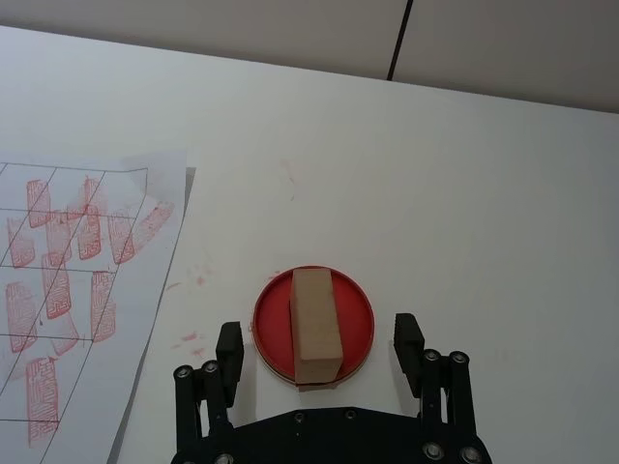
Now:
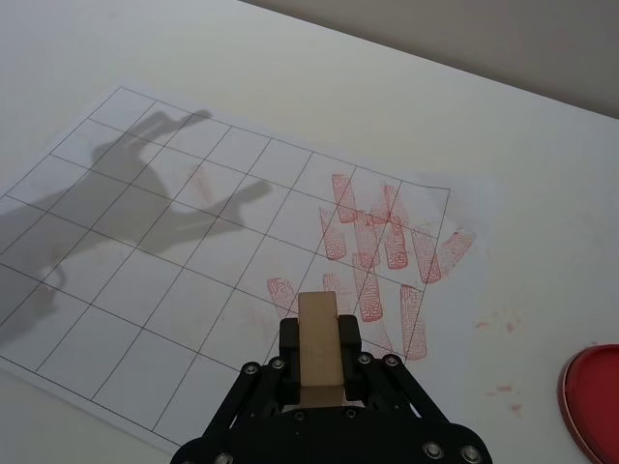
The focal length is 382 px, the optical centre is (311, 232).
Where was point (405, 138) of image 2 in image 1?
[108, 131]
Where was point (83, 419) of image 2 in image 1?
out of view
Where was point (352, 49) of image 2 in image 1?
[61, 55]
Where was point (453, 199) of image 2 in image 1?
[153, 178]
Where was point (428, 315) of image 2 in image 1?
[120, 293]
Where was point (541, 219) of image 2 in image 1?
[239, 176]
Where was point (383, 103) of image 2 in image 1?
[87, 102]
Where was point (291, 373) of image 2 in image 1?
on the gripper
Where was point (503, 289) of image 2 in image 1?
[197, 249]
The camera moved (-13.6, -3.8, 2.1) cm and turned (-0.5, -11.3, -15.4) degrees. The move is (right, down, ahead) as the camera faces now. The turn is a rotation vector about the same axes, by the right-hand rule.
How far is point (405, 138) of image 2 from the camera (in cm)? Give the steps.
In image 1: (108, 131)
Lens distortion: small
Corrected for the turn = (108, 131) rotated by (0.5, 11.3, 15.4) degrees = (226, 98)
Disparity in x = 226 − 405 = -179 px
Pixels from centre = 226 − 311 = -85 px
Depth = (focal length × move right − pixels from centre × move ahead) / disparity = (382 × (-13.6) − (-85) × 2.1) / (-179) = (-5195.2 − (-178.5)) / (-179) = -5016.7 / (-179) = 28.0 cm
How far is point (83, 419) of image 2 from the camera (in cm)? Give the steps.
In image 1: out of view, so can't triangulate
Estimated depth ≈ 19.1 cm
